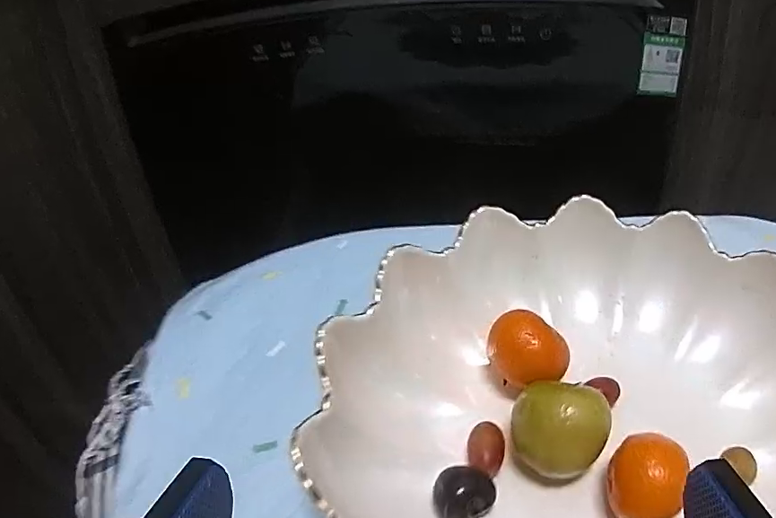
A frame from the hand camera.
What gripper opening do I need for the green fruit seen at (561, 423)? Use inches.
Something like 1.7 inches.
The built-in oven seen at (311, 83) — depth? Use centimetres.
The depth is 48.0 centimetres.
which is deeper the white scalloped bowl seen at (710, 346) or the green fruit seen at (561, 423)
The white scalloped bowl is the farther one.
